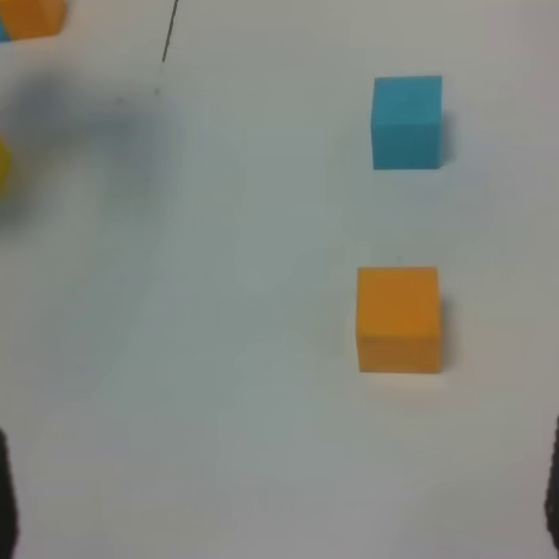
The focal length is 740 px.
### Question for the scene: gripper goes 30cm ahead in its facing direction — is the orange cube at pixel x=398, y=307 still beyond it? (yes/no)
No.

### Measure the sideways offset of the orange cube at pixel x=398, y=307 from the jaws. I need it in centimetres. Round it. Number only. Positive means right.
+7

